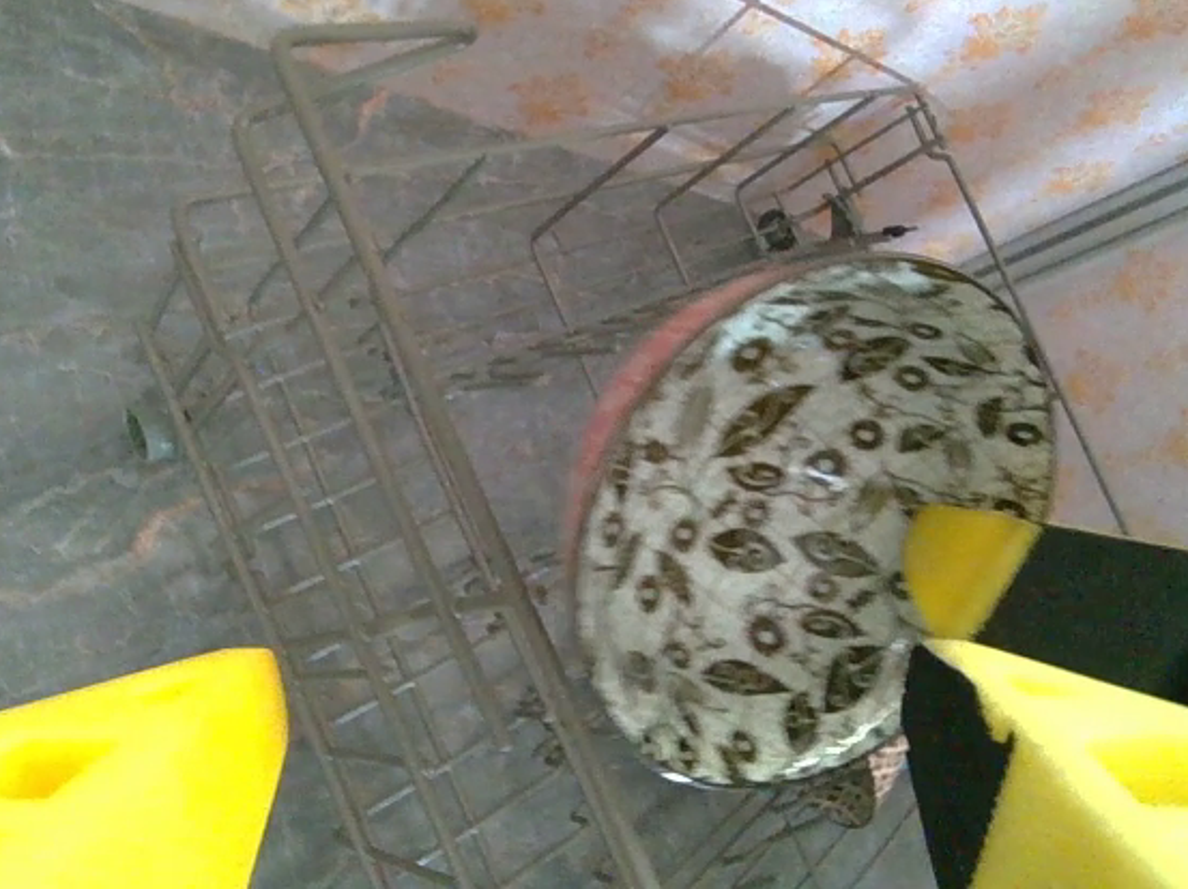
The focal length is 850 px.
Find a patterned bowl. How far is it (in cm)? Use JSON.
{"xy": [765, 449], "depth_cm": 21.0}
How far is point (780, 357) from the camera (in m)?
0.201
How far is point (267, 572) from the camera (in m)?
0.390
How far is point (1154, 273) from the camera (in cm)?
70.0
